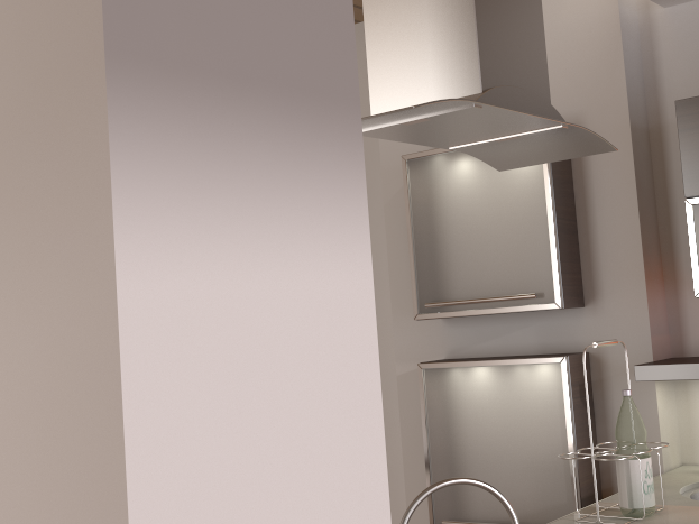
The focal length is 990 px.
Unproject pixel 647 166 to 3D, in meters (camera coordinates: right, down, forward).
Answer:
(1.00, -0.32, 3.26)

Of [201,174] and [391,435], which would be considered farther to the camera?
[391,435]

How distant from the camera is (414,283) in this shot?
140 inches

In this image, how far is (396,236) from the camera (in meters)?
3.81

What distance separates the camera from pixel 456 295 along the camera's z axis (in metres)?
3.44

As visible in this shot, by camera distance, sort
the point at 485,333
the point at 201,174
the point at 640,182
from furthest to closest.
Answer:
the point at 485,333 > the point at 640,182 > the point at 201,174

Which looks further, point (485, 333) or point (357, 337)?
point (485, 333)

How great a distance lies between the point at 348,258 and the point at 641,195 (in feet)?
7.08

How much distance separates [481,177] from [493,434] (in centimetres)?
87

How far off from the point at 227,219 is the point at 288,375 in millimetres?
198

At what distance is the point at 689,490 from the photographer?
2.86 metres

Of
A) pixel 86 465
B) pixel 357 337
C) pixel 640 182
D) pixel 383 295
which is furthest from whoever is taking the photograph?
pixel 383 295

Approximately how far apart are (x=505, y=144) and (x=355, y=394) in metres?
0.95

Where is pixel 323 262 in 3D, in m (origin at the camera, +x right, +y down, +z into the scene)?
(-0.03, 0.00, 1.24)

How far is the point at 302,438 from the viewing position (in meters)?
1.18

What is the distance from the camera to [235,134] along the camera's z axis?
3.76 ft

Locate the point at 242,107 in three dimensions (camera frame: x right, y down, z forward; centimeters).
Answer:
(-12, -18, 116)

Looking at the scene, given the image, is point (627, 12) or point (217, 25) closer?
point (217, 25)

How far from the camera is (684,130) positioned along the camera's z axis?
2.90m

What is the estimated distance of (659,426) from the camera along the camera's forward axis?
123 inches

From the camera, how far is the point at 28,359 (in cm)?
110

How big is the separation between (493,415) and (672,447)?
1.95 feet

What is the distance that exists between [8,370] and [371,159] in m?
3.04
